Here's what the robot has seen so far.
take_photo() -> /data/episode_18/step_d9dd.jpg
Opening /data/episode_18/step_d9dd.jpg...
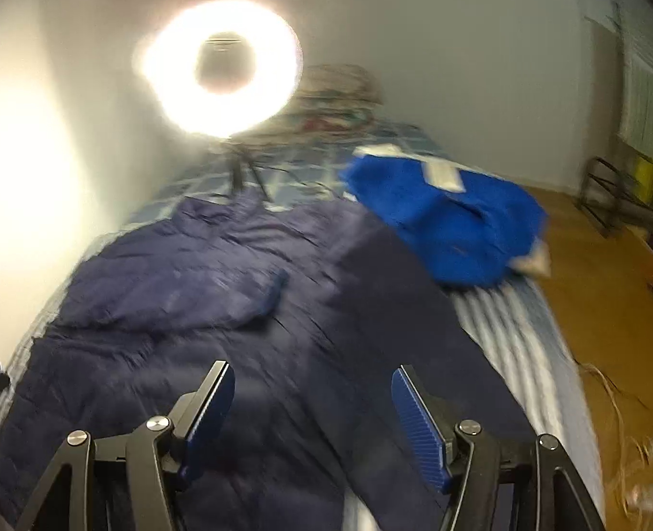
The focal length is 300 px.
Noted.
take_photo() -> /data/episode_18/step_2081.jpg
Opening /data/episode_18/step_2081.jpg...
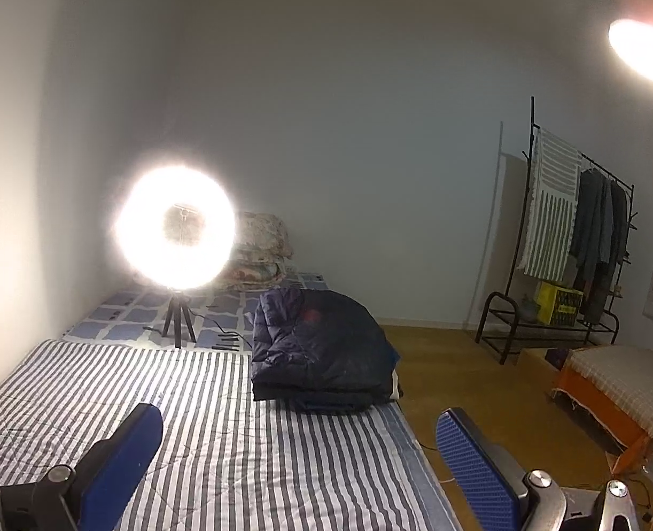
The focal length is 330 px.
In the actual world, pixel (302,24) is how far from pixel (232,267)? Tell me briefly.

Straight line: 1563 mm.

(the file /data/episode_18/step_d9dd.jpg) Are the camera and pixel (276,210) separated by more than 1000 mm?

No

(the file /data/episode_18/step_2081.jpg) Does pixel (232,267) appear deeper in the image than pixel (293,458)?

Yes

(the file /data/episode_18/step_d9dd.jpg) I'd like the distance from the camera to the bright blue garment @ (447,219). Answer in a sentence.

It's about 421 mm away.

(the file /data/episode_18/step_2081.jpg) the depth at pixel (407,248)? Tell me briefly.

2174 mm, roughly.

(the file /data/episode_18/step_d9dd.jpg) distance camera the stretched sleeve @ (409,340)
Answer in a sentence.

It's roughly 320 mm from the lens.

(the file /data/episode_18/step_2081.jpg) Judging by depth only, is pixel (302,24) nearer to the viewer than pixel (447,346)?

Yes

